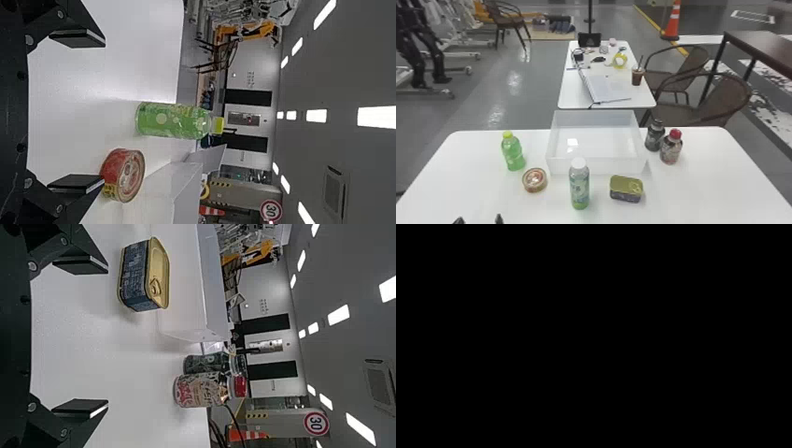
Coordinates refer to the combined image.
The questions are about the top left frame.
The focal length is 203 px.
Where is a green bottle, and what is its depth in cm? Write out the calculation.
Position in the image: (173, 121)
Endpoints: (135, 116), (210, 124)
Apparent size = √((210 − 135)² + (124 − 116)²) = 75 px
Physical size ≈ 13.3 cm
Depth = focal length × physical size / apparent size = 203 × 13.3 / 75 = 36.0 cm
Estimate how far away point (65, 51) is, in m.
0.209
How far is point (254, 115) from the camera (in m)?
10.756
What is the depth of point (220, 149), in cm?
117.0
